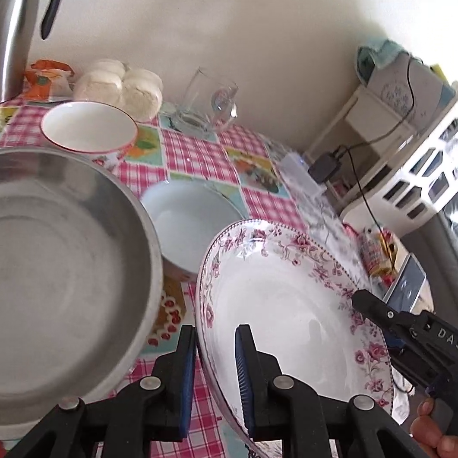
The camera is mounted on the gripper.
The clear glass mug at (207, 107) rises 4 inches from the table.
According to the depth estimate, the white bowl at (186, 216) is 11 inches from the camera.
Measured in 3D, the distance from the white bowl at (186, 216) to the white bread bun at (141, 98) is 9 inches.
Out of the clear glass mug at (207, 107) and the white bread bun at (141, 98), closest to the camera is the white bread bun.
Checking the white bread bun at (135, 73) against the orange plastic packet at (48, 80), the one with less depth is the orange plastic packet.
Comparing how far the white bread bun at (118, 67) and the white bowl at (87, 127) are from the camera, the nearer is the white bowl.
